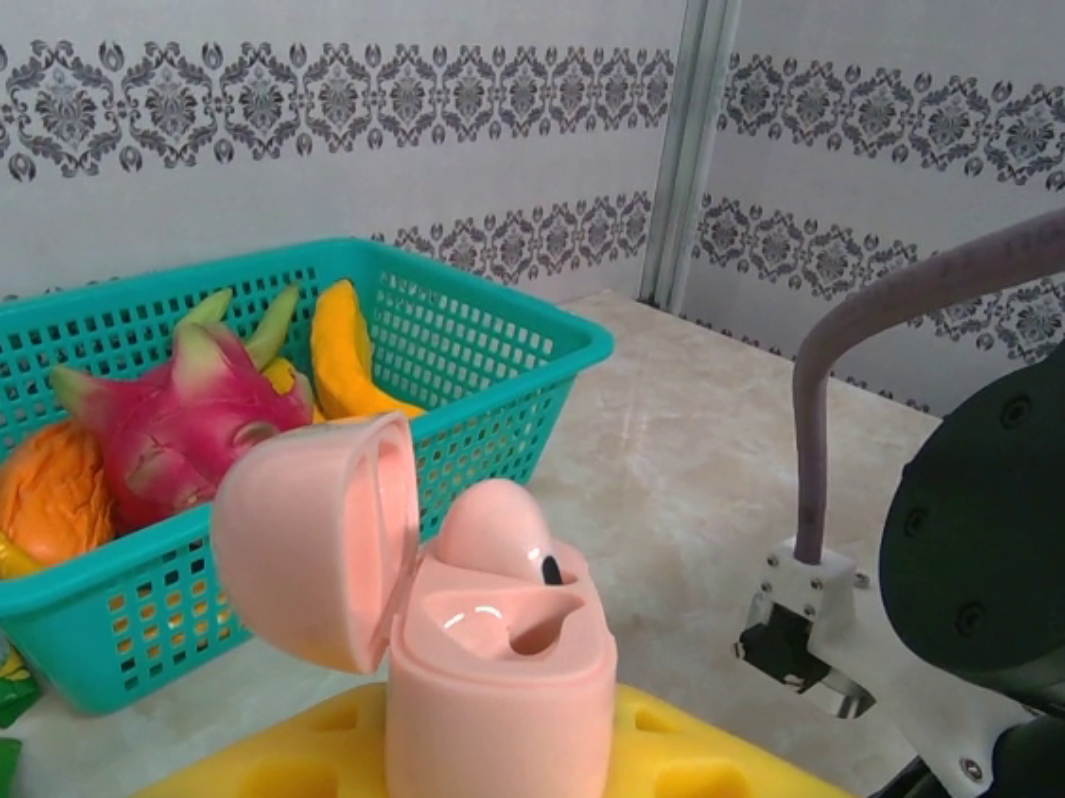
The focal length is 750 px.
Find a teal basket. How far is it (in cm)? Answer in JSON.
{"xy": [114, 623], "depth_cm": 27.7}
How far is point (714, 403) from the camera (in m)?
0.600
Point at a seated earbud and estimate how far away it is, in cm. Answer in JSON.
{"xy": [492, 530], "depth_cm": 8.5}
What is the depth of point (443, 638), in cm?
6.5
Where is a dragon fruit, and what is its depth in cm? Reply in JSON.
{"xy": [173, 426], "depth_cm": 34.7}
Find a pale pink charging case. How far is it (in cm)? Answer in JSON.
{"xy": [502, 685], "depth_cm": 5.7}
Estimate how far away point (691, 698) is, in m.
0.342
